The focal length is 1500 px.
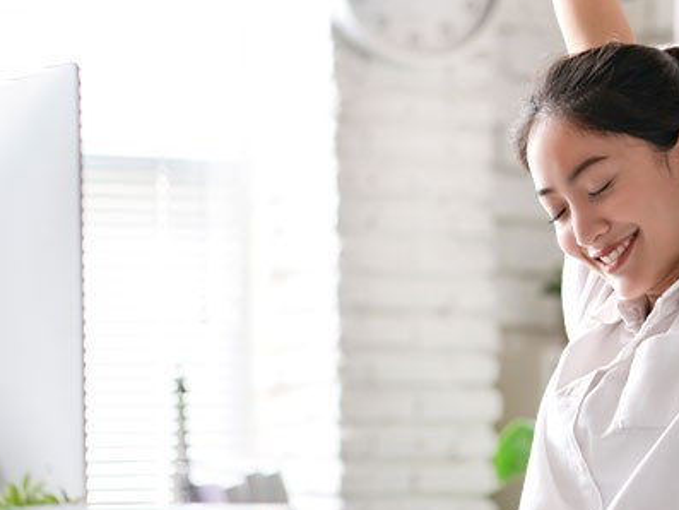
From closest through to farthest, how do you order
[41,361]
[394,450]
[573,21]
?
1. [41,361]
2. [573,21]
3. [394,450]

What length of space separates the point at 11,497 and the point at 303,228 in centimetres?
214

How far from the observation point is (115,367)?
9.99 feet

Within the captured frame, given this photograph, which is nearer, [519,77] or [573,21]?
[573,21]

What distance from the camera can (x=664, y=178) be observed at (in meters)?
1.43

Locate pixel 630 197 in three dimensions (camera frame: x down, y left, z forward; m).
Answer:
(-0.05, -0.28, 1.41)

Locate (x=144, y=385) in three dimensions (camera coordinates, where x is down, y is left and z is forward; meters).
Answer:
(0.27, 0.40, 3.06)

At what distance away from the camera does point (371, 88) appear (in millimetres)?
3060

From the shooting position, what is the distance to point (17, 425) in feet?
4.38

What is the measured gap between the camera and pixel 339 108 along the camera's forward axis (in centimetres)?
303

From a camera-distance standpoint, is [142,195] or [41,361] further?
[142,195]

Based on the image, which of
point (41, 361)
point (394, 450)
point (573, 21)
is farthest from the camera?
point (394, 450)

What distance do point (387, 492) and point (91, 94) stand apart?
3.28 ft

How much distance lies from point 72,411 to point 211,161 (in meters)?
1.92

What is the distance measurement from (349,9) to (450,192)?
0.44 metres

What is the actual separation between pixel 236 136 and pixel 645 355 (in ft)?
6.03

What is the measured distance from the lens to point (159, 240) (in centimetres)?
309

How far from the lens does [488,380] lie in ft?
10.2

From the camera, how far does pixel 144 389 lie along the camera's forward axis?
3.06 metres

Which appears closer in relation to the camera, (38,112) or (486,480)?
(38,112)

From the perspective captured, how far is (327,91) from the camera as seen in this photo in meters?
3.04

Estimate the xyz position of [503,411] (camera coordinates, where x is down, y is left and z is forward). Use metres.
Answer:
(0.34, -0.36, 3.24)

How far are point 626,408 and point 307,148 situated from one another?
1759mm
